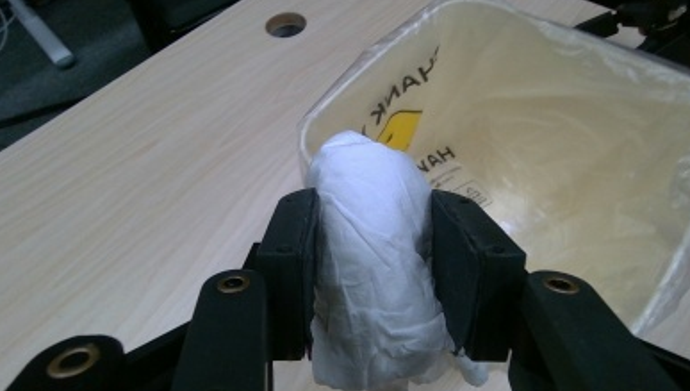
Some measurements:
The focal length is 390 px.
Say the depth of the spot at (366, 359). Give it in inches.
Approx. 3.6 inches.
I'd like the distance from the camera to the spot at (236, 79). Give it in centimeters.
Approx. 42.1 centimeters.
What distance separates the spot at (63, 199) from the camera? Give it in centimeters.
Approx. 34.7 centimeters.
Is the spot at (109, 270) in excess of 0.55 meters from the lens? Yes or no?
No.
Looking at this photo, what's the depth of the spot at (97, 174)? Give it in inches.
Approx. 14.2 inches.
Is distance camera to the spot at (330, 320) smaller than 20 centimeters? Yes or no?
Yes.
